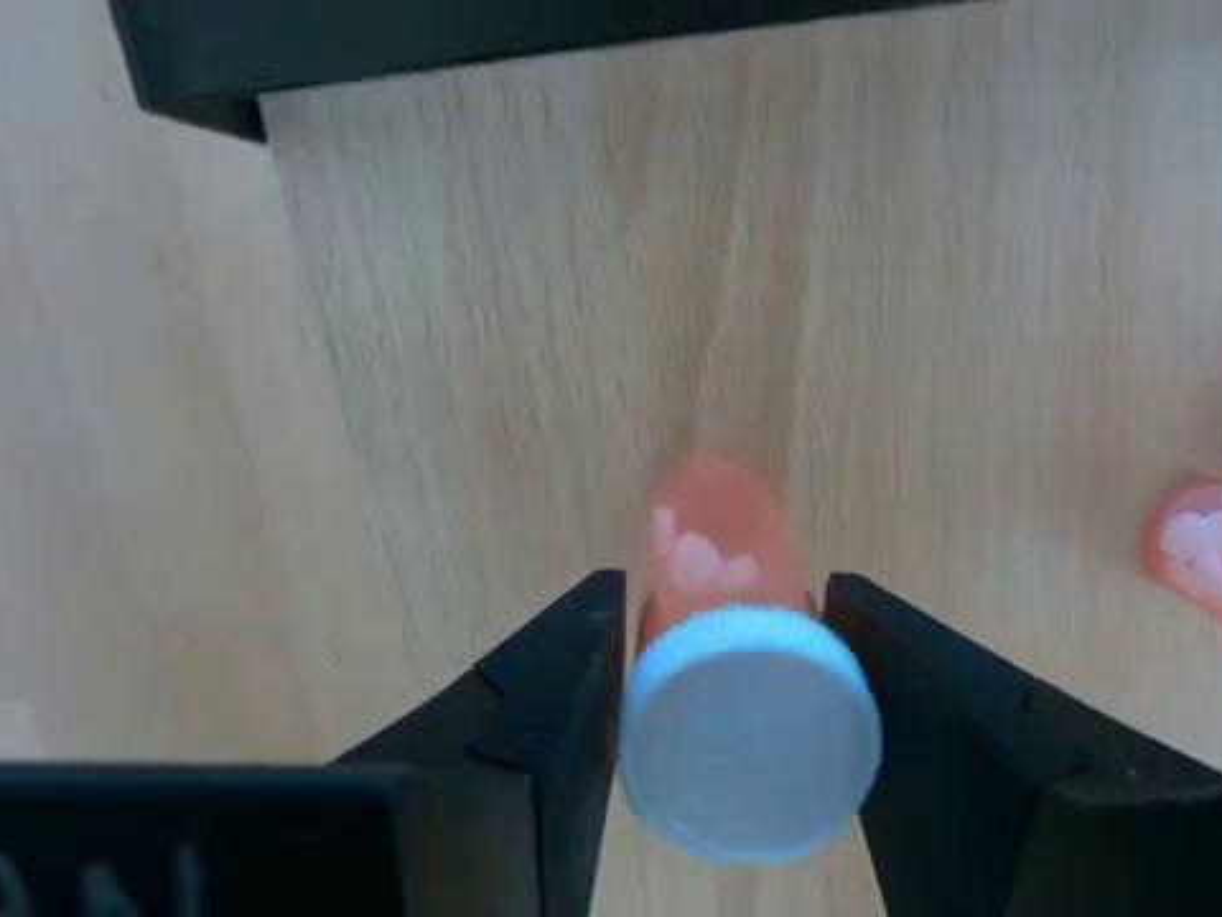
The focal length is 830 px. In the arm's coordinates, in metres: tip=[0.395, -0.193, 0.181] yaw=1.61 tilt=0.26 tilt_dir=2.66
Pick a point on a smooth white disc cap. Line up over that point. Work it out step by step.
Smooth white disc cap: pixel (744, 727)
Where the gripper would land: (730, 608)
Offset right in the picture ≈ -0.005 m
Offset up in the picture ≈ -0.005 m
Picture right, in the arm's axes = (cos(yaw), sin(yaw)) = (cos(1.61), sin(1.61)) = (-0.039, 0.999)
Picture up, in the arm's axes = (-sin(yaw), cos(yaw)) = (-0.999, -0.039)
Move = offset right · picture right + offset up · picture up = -0.005 · (-0.039, 0.999) + (-0.005) · (-0.999, -0.039) = (0.005, -0.005) m
New position = tip + move = (0.395, -0.193) + (0.005, -0.005) = (0.400, -0.198) m
Length of the move = √(0.005² + (-0.005)²) = 0.007 m
Lined up to begin with (within 0.02 m)? 0.007 < 0.02, so yes
